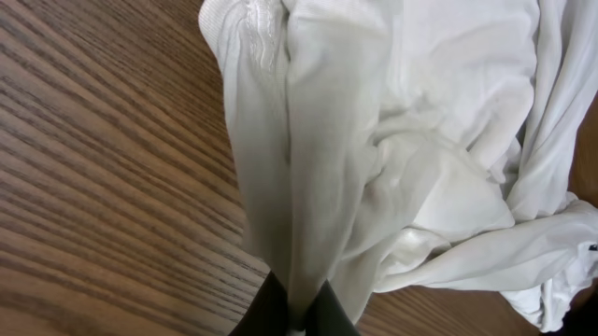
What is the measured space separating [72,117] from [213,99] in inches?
2.17

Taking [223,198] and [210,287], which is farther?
[210,287]

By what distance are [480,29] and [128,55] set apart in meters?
0.18

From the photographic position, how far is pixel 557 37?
192 millimetres

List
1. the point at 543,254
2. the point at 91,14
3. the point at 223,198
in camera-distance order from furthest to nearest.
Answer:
the point at 543,254 → the point at 223,198 → the point at 91,14

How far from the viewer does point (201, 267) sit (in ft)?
0.57

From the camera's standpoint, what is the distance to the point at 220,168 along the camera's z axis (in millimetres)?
151

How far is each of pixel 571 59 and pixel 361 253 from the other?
0.19m

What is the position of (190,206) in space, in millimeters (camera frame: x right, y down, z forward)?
(-56, 19, 154)

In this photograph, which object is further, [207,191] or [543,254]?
[543,254]

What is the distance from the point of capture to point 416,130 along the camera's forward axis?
7.14 inches

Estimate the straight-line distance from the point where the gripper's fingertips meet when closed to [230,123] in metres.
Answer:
0.07

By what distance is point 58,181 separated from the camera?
5.00 inches

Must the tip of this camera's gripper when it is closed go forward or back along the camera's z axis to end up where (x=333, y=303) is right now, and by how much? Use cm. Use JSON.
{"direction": "back", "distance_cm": 2.9}

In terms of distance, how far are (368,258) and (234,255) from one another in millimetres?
83

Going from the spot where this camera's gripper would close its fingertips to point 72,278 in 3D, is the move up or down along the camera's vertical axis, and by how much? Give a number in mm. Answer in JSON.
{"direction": "down", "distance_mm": 20}

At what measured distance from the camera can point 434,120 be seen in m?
0.18

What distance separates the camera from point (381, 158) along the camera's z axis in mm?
174

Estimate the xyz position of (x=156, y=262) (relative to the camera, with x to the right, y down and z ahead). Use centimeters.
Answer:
(-7.7, 5.0, 16.1)

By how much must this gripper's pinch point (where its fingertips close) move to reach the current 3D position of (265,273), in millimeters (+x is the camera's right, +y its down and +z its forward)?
(-21, 34, 99)

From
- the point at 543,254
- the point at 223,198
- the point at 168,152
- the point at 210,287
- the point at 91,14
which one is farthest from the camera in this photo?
the point at 543,254

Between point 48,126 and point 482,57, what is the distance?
0.728 feet

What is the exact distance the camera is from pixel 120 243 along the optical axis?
14.9 centimetres

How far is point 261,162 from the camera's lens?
0.14 metres

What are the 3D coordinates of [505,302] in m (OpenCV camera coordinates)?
(0.246, 0.160, 0.358)

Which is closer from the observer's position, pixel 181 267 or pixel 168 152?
pixel 168 152

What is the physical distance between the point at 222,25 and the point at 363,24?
64 millimetres
